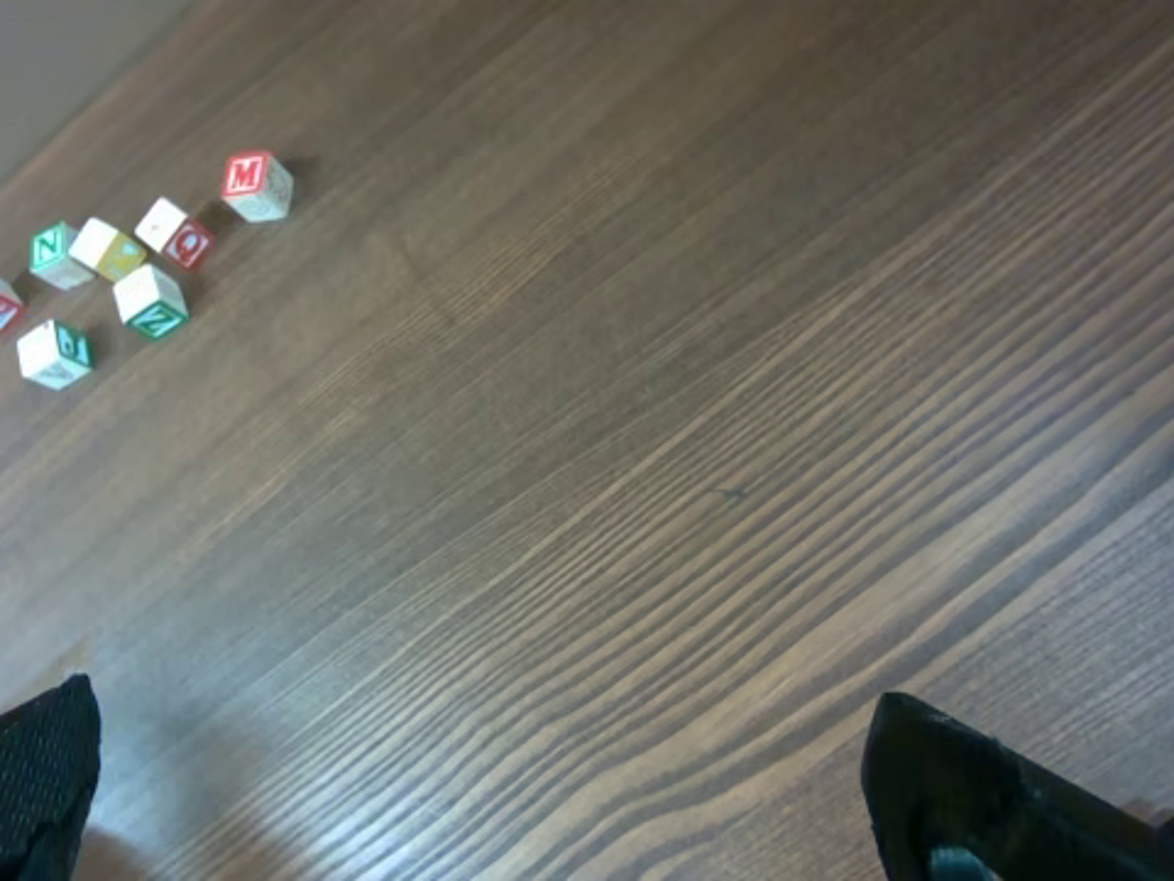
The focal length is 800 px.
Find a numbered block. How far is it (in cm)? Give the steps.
Pixel: (258, 182)
Edges: (223, 187), (292, 187)
Span in pixels = 292 − 223 = 69 px
True span ≈ 4.1 cm
Distance = focal length × true span / span in pixels = 800 × 4.1 / 69 = 47.5 cm
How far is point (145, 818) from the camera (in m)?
0.419
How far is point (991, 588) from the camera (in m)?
0.325
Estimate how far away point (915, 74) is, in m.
0.398
